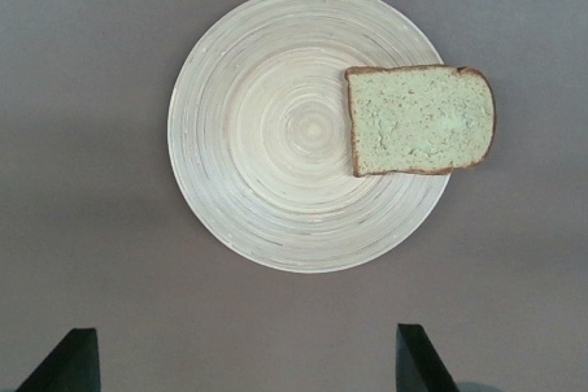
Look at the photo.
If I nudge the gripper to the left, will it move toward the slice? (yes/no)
No.
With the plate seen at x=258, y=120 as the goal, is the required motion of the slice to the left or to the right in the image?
Left.
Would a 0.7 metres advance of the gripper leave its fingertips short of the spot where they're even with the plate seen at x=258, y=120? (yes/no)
No.
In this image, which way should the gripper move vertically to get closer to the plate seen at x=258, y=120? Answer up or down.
Up.
